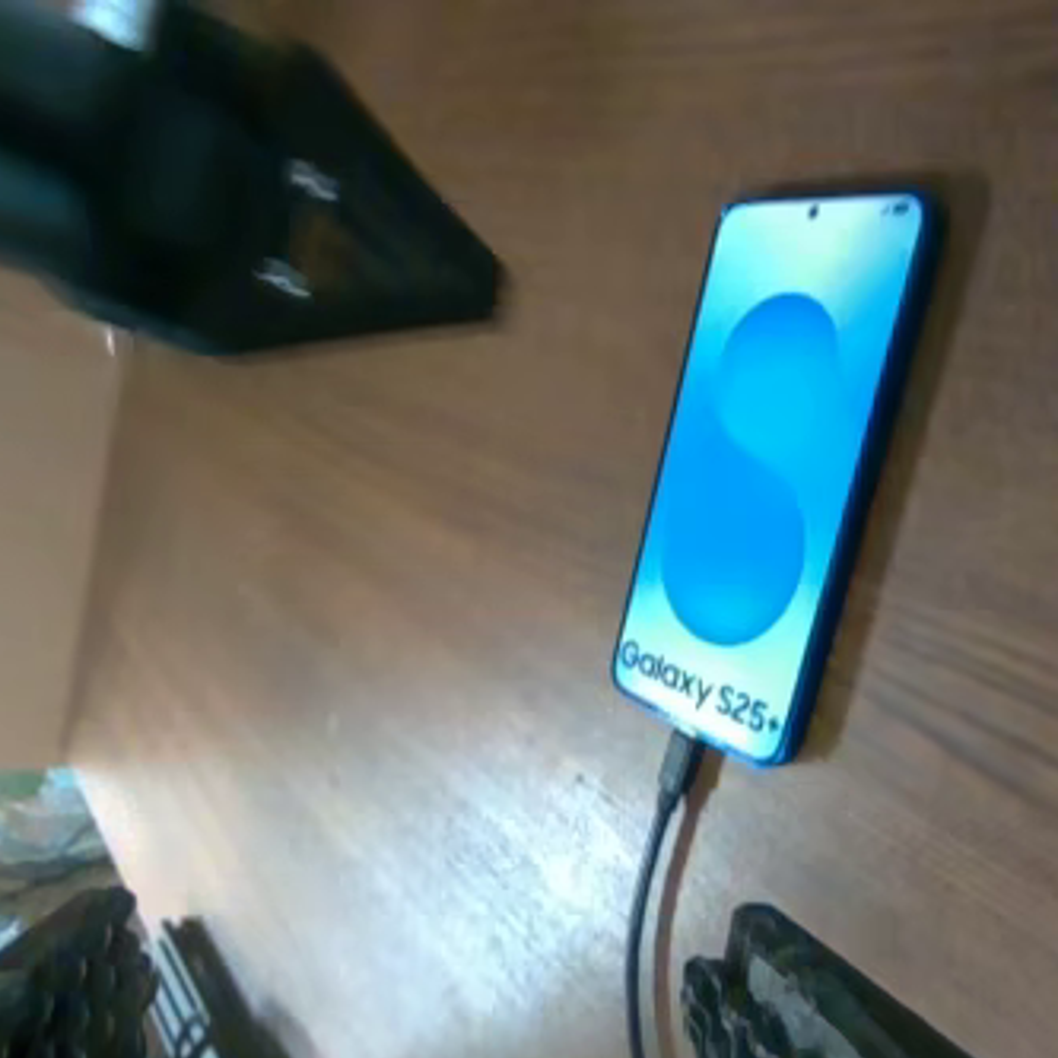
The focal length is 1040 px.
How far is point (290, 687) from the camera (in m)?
0.56
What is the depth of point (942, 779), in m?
0.26
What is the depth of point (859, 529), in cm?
27.7
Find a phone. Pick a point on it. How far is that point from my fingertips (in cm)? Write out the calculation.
Where the fingertips would meet: pixel (430, 947), depth ≈ 9.5 cm
Phone: pixel (818, 258), depth ≈ 28.7 cm
Ahead = object depth - fingertip depth = 28.7 - 9.5 = 19.2 cm
Right of the fingertips ≈ 10.8 cm
Down from the fingertips ≈ -12.1 cm
Total distance = √(ahead² + right² + down²) = √(19.2² + 10.8² + (-12.1)²) = 25.1 cm
